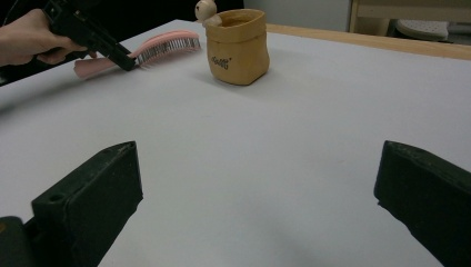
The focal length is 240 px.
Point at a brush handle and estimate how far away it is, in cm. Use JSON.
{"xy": [89, 67], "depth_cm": 41.6}
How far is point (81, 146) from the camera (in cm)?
27.3
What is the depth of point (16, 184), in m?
0.240
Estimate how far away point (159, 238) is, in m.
0.170
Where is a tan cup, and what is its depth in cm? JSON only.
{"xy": [238, 52], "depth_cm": 28.7}
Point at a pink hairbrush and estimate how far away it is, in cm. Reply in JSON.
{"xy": [177, 41], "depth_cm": 43.7}
